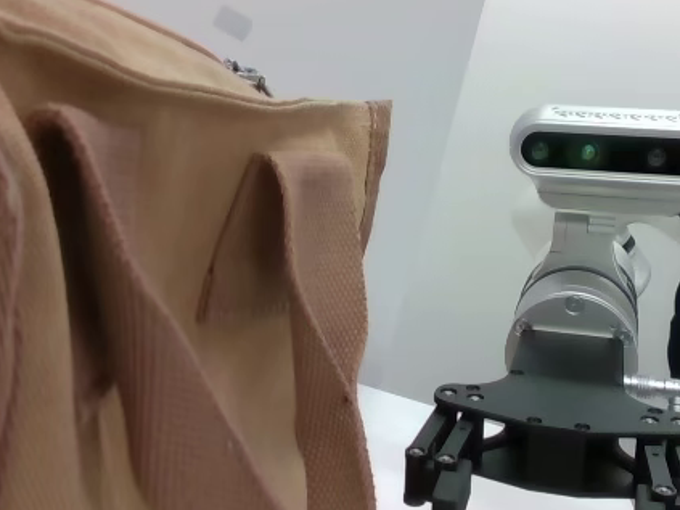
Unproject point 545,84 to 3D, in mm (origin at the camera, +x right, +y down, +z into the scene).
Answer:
(400, -332, 1884)

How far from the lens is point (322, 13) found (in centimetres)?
85.0

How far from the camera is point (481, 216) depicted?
194.9cm

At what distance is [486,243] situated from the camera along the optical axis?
1.962 m

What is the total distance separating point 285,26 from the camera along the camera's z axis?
2.791ft

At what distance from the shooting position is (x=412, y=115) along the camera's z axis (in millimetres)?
870

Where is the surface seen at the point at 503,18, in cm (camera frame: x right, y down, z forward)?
(31.3, -45.3, 185.9)

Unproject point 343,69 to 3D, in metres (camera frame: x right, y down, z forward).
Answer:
(0.003, -0.163, 0.861)

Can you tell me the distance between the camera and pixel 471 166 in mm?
1929

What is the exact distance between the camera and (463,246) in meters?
1.965

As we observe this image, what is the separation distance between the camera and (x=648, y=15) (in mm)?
1846

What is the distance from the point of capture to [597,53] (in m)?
1.866
